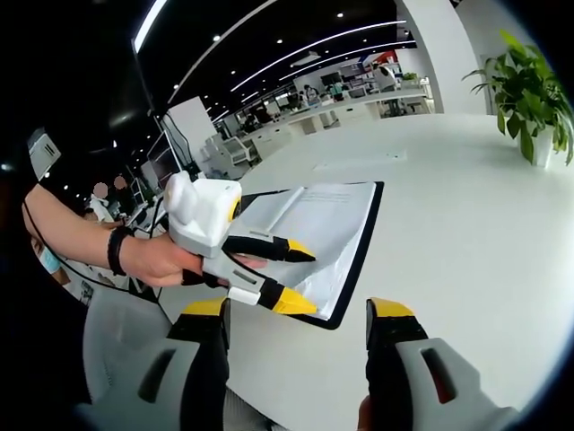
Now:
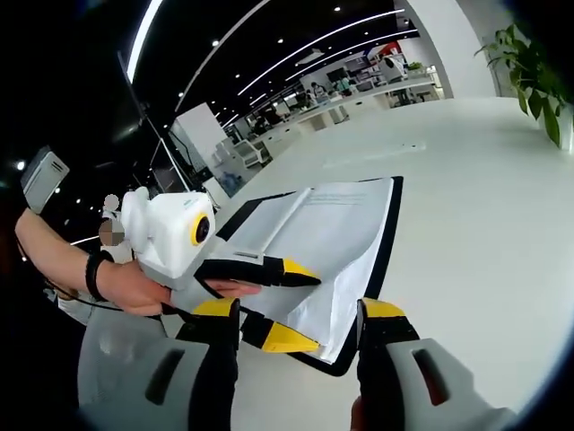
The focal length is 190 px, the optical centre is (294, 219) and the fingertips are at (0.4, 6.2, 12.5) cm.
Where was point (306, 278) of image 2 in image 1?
[305, 256]
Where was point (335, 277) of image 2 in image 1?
[327, 257]
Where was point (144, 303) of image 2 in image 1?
[171, 273]
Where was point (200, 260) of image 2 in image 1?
[226, 235]
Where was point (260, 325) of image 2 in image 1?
[273, 289]
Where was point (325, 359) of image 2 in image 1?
[321, 316]
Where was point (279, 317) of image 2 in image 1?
[288, 283]
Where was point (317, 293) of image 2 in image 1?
[313, 268]
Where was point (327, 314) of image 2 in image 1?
[323, 285]
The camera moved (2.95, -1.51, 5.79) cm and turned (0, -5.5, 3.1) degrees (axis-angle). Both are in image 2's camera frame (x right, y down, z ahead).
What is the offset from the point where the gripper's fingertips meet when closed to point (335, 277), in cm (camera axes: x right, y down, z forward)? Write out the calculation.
Same point in image 1: (327, 257)
Lens distortion: too large to triangulate
Depth ~ 19.5 cm
Right of the camera ~ 4.5 cm
Down from the camera ~ 6.3 cm
From the fingertips = (right, down, depth) - fingertips = (4.5, 6.3, 19.5) - (0.4, 6.2, 12.5) = (4.1, 0.1, 7.0) cm
Between the fingers? no
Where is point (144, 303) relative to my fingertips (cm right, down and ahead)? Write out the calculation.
Same point in image 1: (171, 273)
Lens distortion: too large to triangulate
Depth ~ 13.5 cm
Right of the camera ~ -15.4 cm
Down from the camera ~ 8.7 cm
From the fingertips = (right, down, depth) - fingertips = (-15.4, 8.7, 13.5) - (0.4, 6.2, 12.5) = (-15.8, 2.5, 1.0) cm
Between the fingers? no
